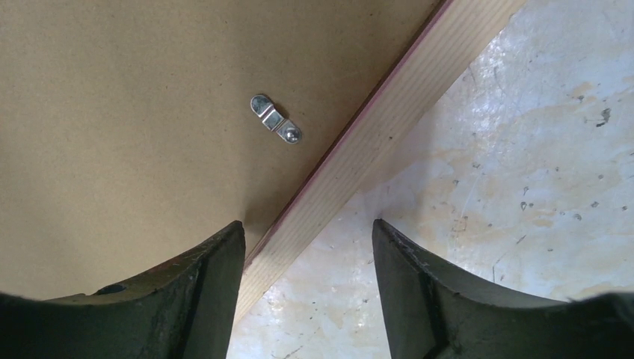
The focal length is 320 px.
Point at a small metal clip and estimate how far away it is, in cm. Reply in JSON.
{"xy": [278, 125], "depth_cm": 12.9}
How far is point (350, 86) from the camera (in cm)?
11.7
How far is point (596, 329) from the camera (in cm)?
3.6
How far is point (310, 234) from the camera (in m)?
0.137
